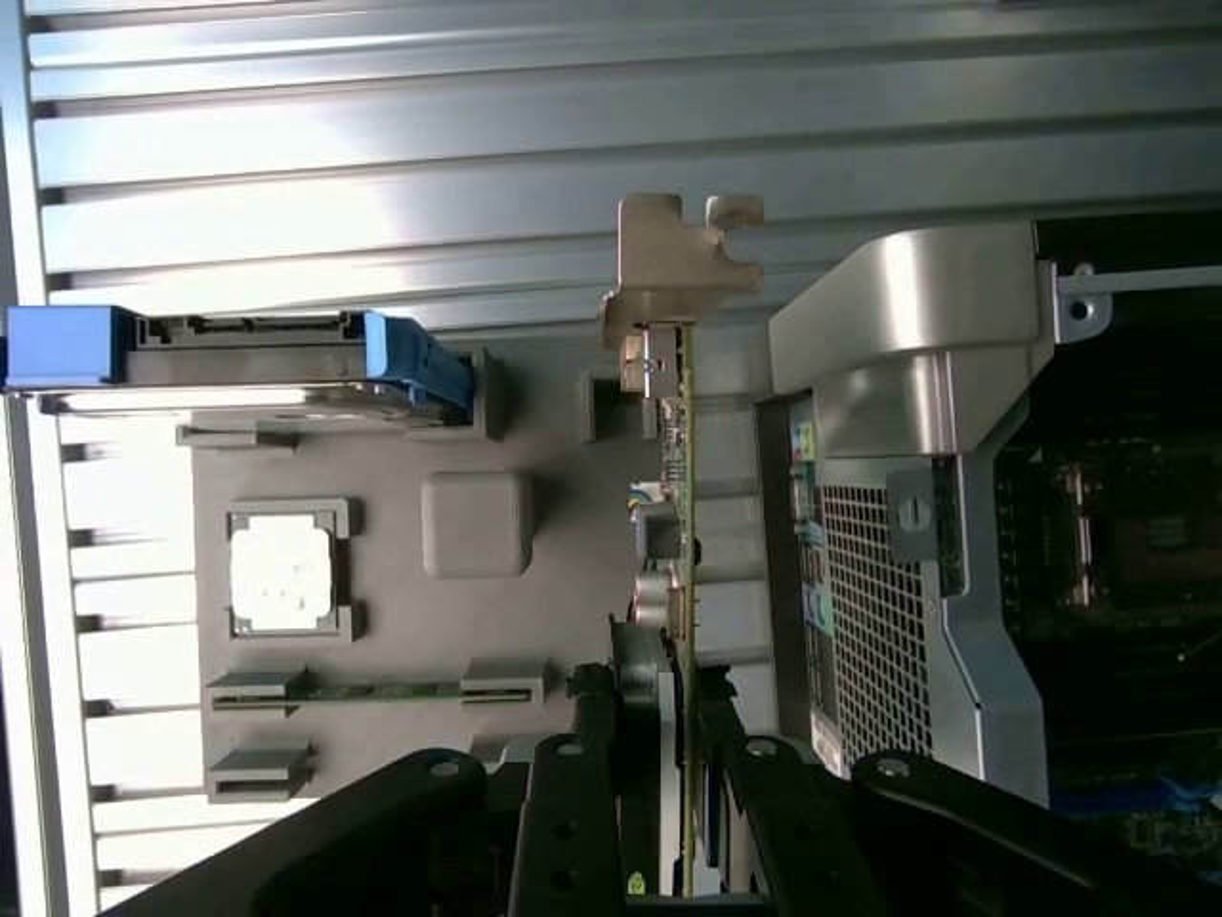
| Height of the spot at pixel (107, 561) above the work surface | 0.0 cm |
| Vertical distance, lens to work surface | 35.0 cm |
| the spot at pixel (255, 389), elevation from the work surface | 15.3 cm |
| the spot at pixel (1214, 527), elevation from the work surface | 1.6 cm |
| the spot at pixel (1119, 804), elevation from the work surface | 1.6 cm |
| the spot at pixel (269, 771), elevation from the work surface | 3.0 cm |
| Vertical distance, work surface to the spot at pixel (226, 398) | 15.1 cm |
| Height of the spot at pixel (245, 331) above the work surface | 15.6 cm |
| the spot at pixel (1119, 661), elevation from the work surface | 1.7 cm |
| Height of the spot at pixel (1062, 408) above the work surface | 1.9 cm |
